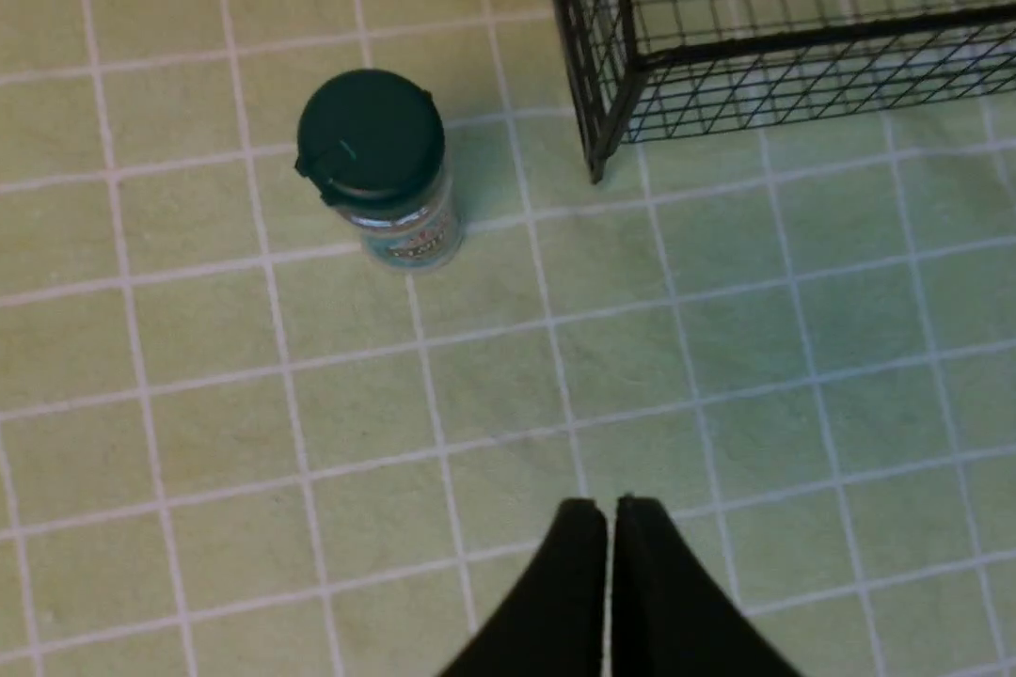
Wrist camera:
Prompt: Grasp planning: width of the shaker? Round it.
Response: Roughly 0.03 meters

